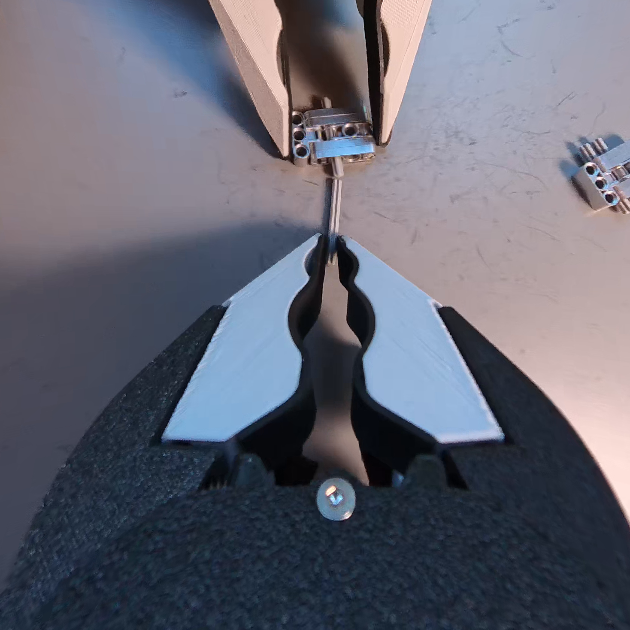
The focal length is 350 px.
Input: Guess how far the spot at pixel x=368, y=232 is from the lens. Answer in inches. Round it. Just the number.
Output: 6
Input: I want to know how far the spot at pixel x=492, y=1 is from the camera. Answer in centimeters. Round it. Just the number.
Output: 16
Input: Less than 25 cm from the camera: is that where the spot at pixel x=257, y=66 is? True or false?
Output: True.
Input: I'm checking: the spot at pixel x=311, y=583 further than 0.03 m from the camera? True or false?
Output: True.
